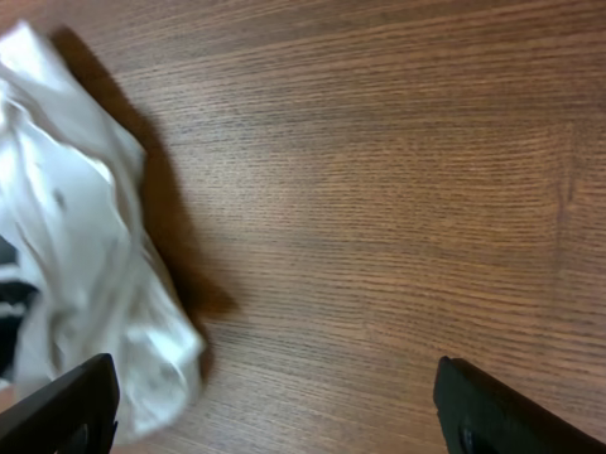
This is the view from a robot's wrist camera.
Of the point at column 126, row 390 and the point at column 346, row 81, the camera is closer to the point at column 346, row 81.
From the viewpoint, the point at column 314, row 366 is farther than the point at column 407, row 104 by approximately 39 mm.
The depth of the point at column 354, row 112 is 185 mm.
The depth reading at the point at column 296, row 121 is 197 mm.
